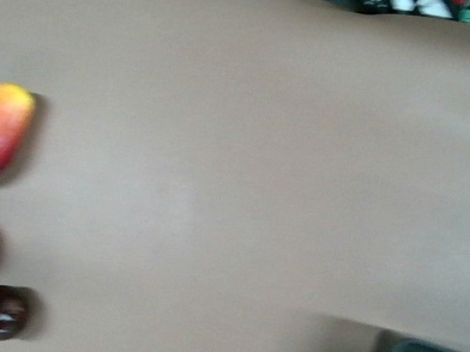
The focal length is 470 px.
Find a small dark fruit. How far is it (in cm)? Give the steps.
Position in the image: (0, 311)
Edges: (2, 285), (2, 339)
Size in the image = 339 − 285 = 54 px
Real size ≈ 5.8 cm
Distance = focal length × real size ÷ size in the image = 470 × 5.8 ÷ 54 = 50.5 cm
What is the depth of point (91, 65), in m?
0.53
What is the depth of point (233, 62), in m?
0.51
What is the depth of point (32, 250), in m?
0.54
